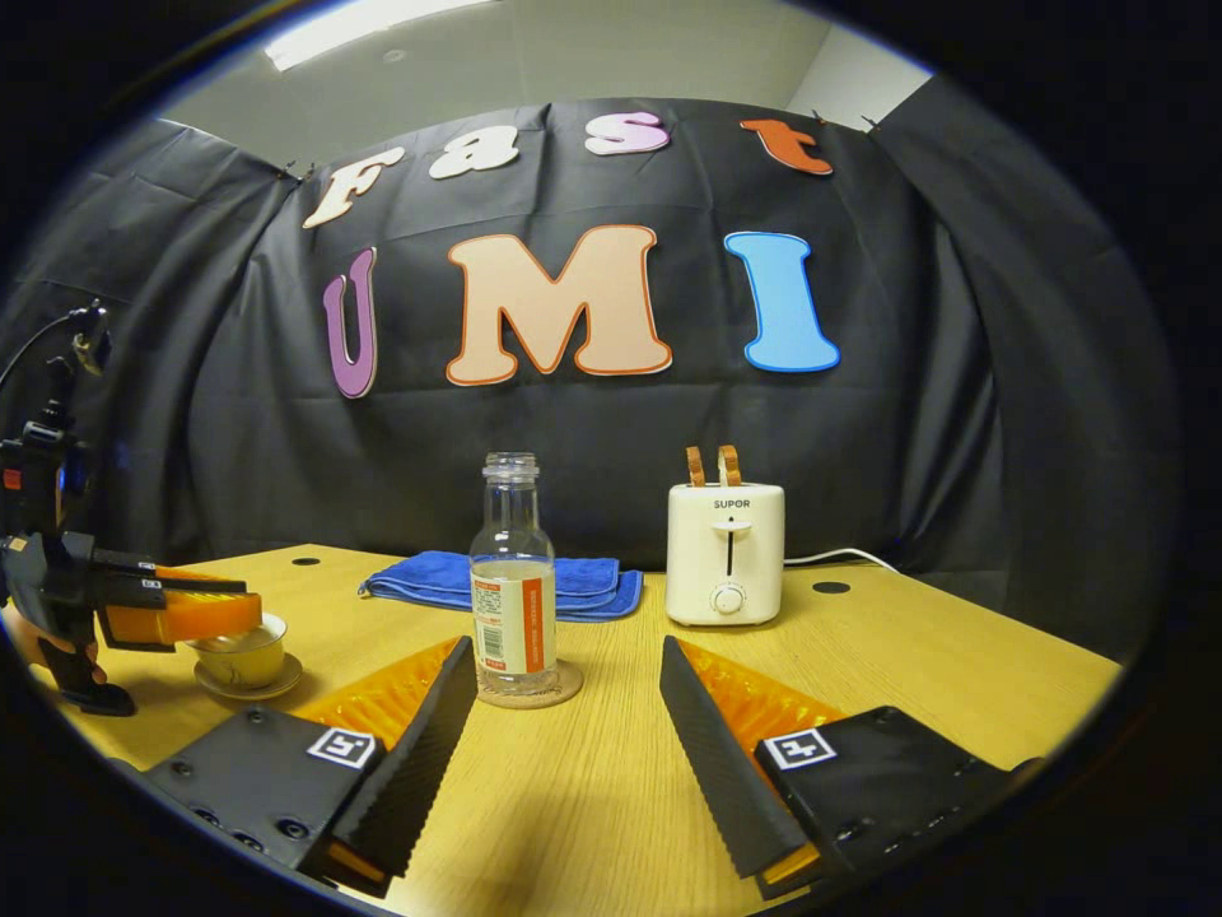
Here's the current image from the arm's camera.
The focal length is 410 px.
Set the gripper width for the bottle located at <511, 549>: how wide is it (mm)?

About 54 mm.

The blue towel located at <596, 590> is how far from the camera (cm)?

About 47.2 cm.

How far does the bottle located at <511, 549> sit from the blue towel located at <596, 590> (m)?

About 0.249 m.

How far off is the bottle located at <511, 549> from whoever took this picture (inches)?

About 10.1 in.

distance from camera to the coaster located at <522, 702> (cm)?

About 24.2 cm.

